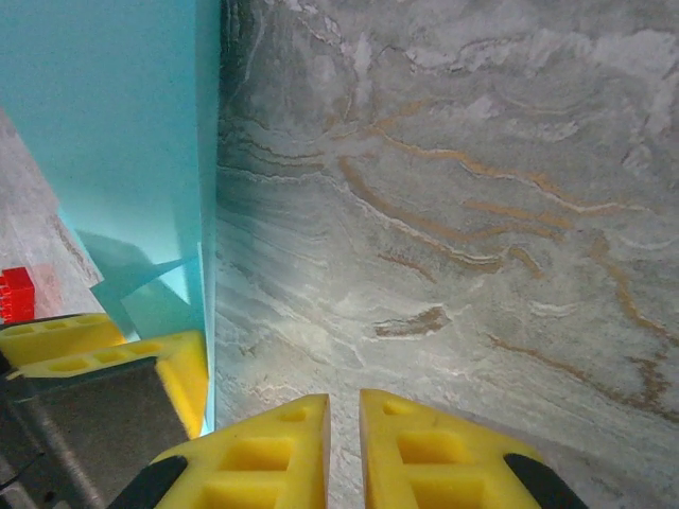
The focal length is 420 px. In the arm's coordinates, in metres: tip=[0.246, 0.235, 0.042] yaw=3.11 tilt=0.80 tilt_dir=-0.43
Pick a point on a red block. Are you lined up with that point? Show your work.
Red block: pixel (17, 292)
Going straight down, the gripper lands at: (414, 371)
Gap right in the image ≈ -0.440 m
Gap up in the image ≈ -0.045 m, ignoring height (the point only appears above the landing spot because of the viewpoint)
Image right, in the arm's axes = (cos(yaw), sin(yaw)) = (cos(3.11), sin(3.11)) = (-1.000, 0.032)
Image up, in the arm's axes = (-sin(yaw), cos(yaw)) = (-0.032, -1.000)
Move = gap right × image right + gap up × image up = -0.440 × (-1.000, 0.032) + (-0.045) × (-0.032, -1.000) = (0.441, 0.031) m
Goal = tip + move = (0.246, 0.235) + (0.441, 0.031) = (0.687, 0.266) m
Distance to move = √(0.441² + 0.031²) = 0.442 m
Lined up (within 0.02 m)? 0.442 ≥ 0.02, so no
